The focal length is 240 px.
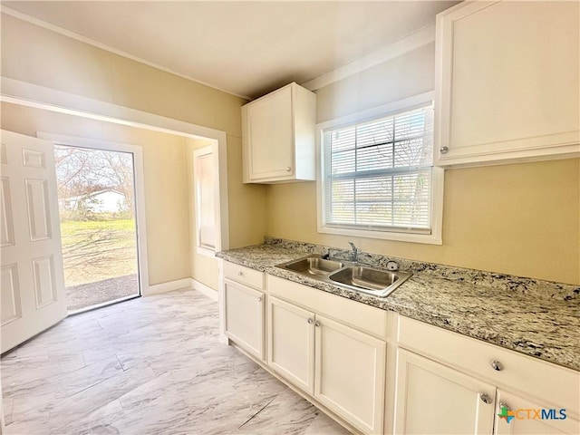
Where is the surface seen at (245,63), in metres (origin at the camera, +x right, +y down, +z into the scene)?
(-0.36, -1.23, 1.93)

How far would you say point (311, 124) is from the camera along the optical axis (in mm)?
2162

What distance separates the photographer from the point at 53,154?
2.61 meters

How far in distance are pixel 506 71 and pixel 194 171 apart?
348cm

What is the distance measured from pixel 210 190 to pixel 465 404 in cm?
321

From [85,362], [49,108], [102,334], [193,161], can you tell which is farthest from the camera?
[193,161]

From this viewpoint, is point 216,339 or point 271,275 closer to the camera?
point 271,275

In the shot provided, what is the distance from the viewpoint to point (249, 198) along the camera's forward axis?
2.65m

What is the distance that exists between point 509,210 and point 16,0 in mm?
2970

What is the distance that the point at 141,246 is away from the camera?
11.1 ft

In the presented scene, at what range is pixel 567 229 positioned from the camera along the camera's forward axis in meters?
1.20

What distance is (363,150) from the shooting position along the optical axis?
198 centimetres

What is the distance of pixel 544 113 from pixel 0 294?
3971 millimetres

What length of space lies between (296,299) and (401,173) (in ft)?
3.89

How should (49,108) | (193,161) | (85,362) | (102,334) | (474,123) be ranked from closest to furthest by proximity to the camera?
(474,123) → (49,108) → (85,362) → (102,334) → (193,161)

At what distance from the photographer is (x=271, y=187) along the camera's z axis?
2.71m

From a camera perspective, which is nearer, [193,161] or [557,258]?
[557,258]

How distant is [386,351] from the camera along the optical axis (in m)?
1.24

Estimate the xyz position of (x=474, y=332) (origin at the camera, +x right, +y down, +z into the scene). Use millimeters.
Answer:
(728, 453, 953)

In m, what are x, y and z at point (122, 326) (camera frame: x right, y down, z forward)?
(-1.86, 1.22, 2.69)

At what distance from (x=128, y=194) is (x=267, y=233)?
2160mm

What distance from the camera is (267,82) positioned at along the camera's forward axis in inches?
88.8

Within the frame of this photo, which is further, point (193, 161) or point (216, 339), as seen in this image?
point (193, 161)
